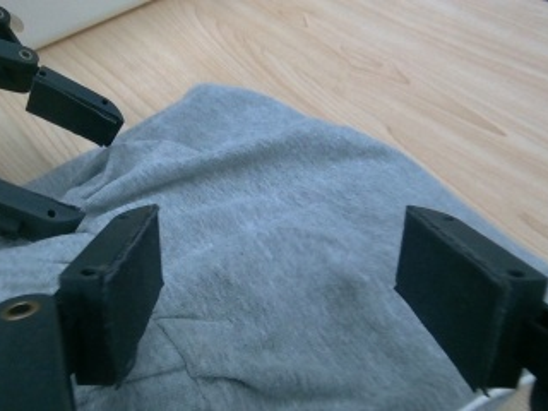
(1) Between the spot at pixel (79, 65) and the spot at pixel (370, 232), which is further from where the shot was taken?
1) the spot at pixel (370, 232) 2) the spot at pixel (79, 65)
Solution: 2)
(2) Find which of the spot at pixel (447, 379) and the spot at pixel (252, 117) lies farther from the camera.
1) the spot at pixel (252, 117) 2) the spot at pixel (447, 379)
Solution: 1)
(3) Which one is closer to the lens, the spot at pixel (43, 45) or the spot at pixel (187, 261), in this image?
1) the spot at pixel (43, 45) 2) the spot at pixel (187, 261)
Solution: 2)
